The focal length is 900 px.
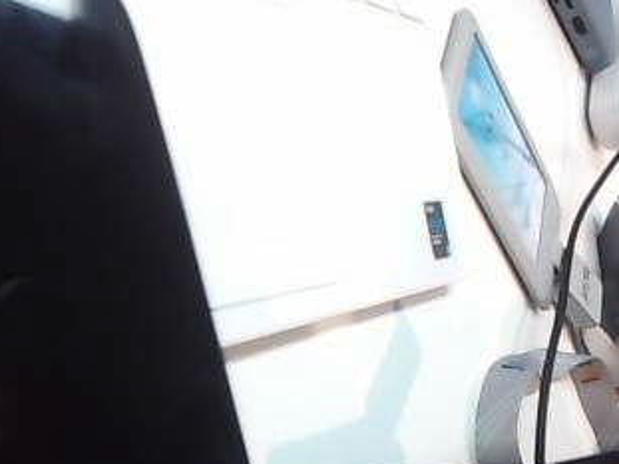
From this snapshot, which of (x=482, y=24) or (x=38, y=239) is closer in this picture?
(x=38, y=239)

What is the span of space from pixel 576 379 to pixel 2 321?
31.0 centimetres

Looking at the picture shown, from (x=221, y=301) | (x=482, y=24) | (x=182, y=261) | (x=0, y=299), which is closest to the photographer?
(x=0, y=299)

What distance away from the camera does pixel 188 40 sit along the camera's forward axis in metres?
0.176

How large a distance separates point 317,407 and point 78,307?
9.0 cm

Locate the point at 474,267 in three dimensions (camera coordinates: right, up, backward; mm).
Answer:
(55, -12, -308)

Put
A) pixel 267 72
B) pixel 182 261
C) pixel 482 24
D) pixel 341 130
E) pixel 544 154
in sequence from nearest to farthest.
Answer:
1. pixel 182 261
2. pixel 267 72
3. pixel 341 130
4. pixel 482 24
5. pixel 544 154

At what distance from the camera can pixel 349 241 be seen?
0.728 ft

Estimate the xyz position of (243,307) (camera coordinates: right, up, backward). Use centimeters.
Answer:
(-1.3, -1.5, -17.9)

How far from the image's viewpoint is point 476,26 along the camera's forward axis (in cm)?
34.3

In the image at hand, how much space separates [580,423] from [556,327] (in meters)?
0.062

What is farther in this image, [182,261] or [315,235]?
[315,235]

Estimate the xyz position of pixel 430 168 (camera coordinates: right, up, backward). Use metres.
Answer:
(0.036, 0.019, -0.274)

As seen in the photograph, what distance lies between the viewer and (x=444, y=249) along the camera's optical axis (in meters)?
0.276

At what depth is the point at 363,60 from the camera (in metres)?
0.244

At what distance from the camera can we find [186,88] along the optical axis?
0.567ft

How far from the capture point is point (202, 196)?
0.172 metres

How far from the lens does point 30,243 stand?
0.122 meters

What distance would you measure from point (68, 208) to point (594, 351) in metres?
0.311

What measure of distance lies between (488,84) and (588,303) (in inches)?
4.27

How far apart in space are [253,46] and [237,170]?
30mm

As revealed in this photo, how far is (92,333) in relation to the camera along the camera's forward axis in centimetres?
12.9

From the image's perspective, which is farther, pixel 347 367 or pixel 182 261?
pixel 347 367
